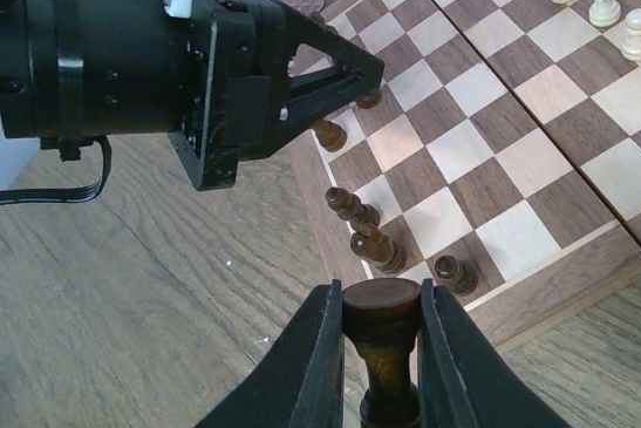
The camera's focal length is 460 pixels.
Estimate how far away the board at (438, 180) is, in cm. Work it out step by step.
Real size ~ 14.3 cm
Edge pixels: (329, 273), (524, 109)
Size in pixels = sqrt((524 - 329)**2 + (273 - 109)**2) = 255 px
Depth = focal length * real size / size in pixels = 460 * 14.3 / 255 = 25.8 cm
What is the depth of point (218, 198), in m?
0.367
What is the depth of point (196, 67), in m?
0.157
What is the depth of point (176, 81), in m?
0.161
